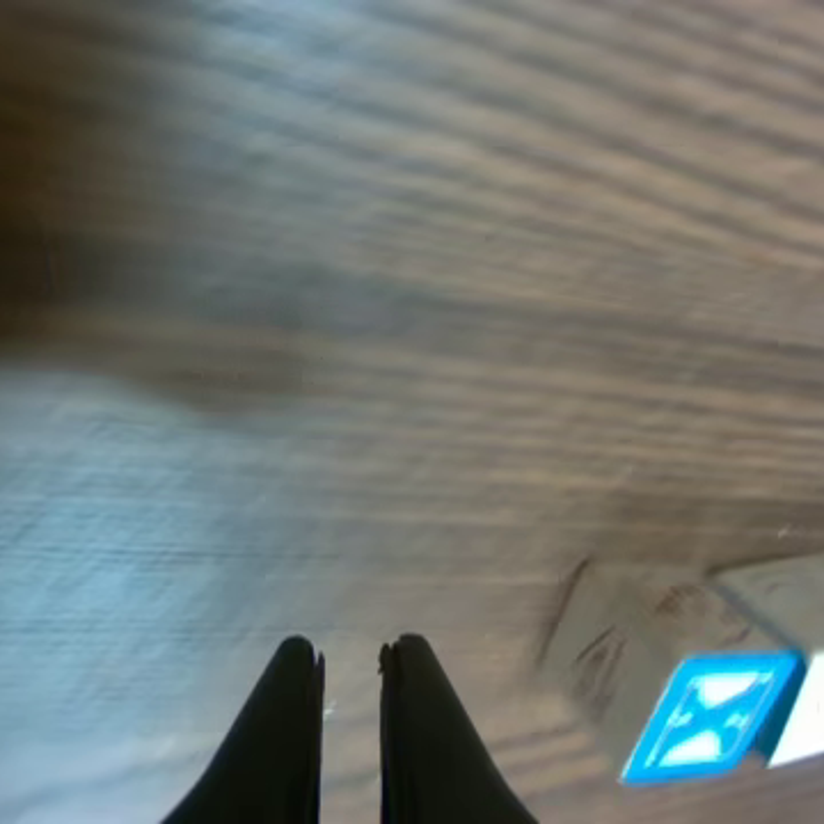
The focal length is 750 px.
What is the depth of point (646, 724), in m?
0.136
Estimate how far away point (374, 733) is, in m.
0.159
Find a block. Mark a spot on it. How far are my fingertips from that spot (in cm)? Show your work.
Where the fingertips would meet: pixel (336, 677), depth ≈ 9.5 cm
Block: pixel (671, 671), depth ≈ 13.2 cm
Forward = object depth − fingertip depth = 13.2 − 9.5 = 3.7 cm
Right of the fingertips ≈ 6.0 cm
Down from the fingertips ≈ 1.2 cm
Distance = √(forward² + right² + down²) = √(3.7² + 6.0² + 1.2²) = 7.2 cm
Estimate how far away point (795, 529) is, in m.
0.171
